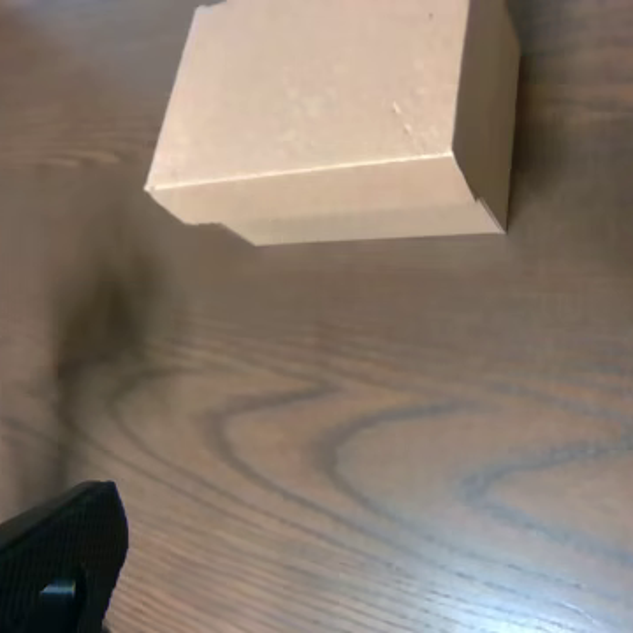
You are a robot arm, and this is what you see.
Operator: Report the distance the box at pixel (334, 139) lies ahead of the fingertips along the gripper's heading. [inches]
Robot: Approx. 8.8 inches
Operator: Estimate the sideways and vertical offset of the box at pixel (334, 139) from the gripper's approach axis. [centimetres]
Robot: 2.9 centimetres to the left and 3.2 centimetres up
